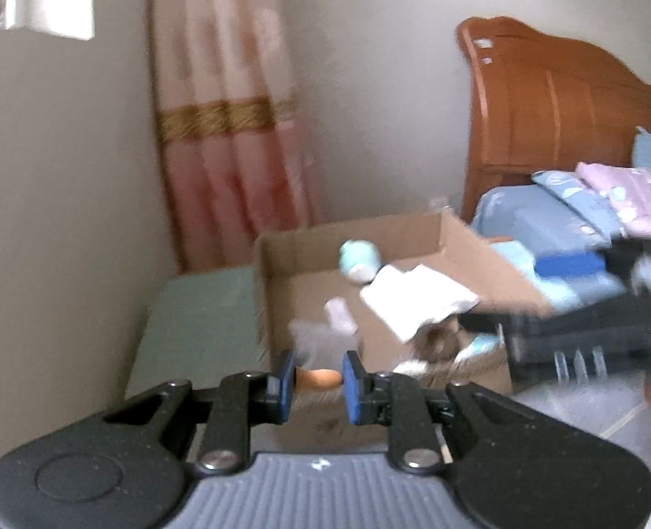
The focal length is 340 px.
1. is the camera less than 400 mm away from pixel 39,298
Yes.
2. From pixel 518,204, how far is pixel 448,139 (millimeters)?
A string stretched from pixel 518,204 to pixel 448,139 would measure 376 mm.
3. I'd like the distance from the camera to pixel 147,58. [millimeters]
The distance between the lens and pixel 147,58 is 517 mm.
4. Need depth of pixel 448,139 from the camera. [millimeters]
In camera coordinates, pixel 448,139 has a depth of 1153 mm.
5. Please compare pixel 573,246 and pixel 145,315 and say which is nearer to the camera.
Looking at pixel 573,246 and pixel 145,315, the camera sits closer to pixel 145,315.
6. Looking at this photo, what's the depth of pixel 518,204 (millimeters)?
Pixel 518,204 has a depth from the camera of 939 mm.
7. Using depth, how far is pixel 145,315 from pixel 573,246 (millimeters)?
The distance from pixel 145,315 to pixel 573,246 is 960 mm.
